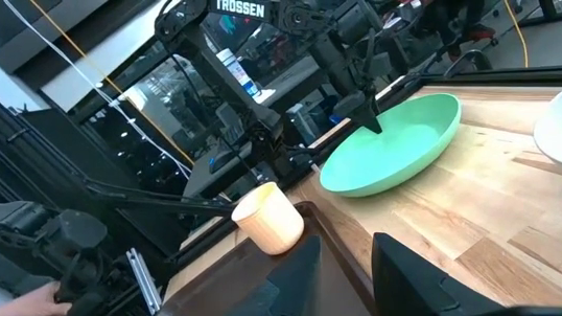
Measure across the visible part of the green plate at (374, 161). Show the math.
True size ≈ 23.9 cm
Edge pixels: (329, 190), (460, 102)
Size in the image = √((460 − 329)² + (190 − 102)²) = 158 px
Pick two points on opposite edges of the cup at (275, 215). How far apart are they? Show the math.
True size ≈ 8.4 cm
Edge pixels: (250, 237), (291, 202)
Size in the image = √((291 − 250)² + (237 − 202)²) = 54 px
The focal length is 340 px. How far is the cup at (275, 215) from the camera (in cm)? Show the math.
Distance from the camera = focal length × true size ÷ size in the image = 340 × 8.4 ÷ 54 = 52.9 cm
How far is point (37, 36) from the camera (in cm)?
278.2
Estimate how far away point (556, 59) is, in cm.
230.3
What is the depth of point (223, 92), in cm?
69.1
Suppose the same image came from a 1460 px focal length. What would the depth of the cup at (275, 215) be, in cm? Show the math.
Distance from the camera = focal length × true size ÷ size in the image = 1460 × 8.4 ÷ 54 = 227.1 cm
